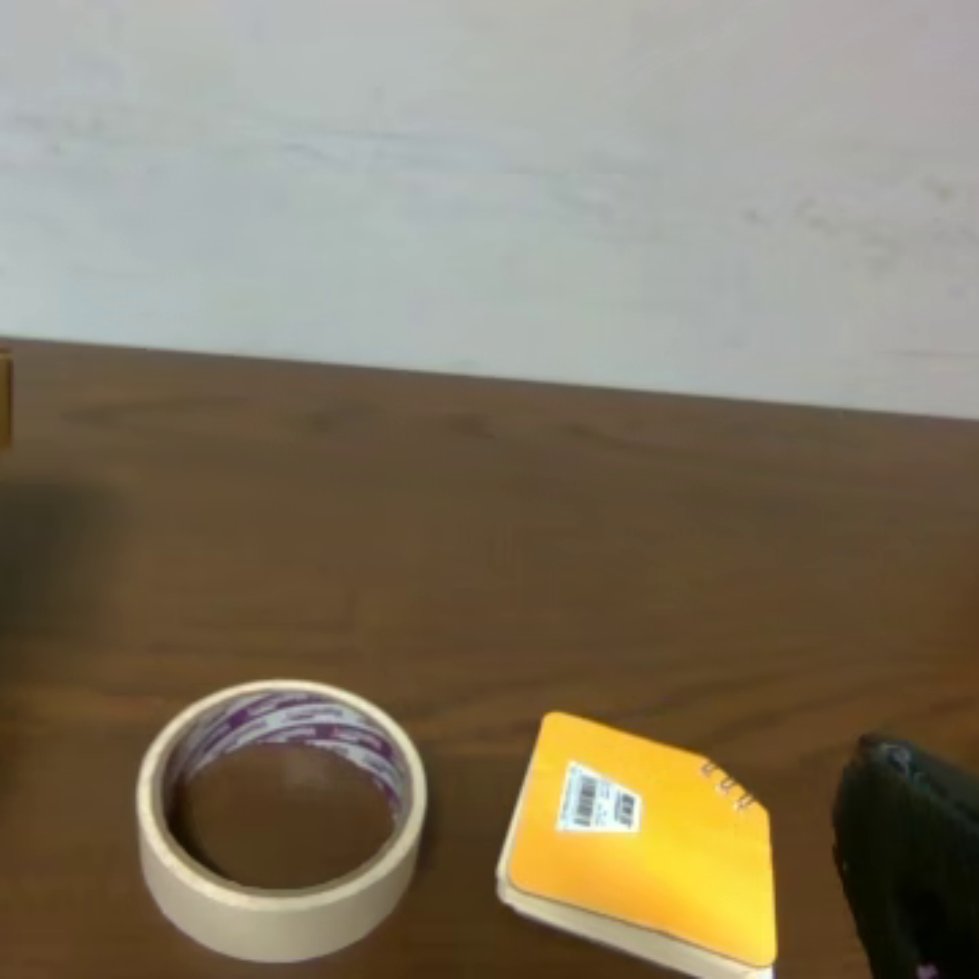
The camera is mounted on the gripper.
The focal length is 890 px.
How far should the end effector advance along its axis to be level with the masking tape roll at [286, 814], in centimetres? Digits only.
15
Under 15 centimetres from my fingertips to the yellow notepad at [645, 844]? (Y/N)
N
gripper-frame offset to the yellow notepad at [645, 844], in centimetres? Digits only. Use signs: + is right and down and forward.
(8, 15, 13)
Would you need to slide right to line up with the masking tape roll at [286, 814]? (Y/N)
N
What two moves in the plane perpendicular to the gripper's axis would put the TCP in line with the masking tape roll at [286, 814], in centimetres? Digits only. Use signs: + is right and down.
(-4, 15)
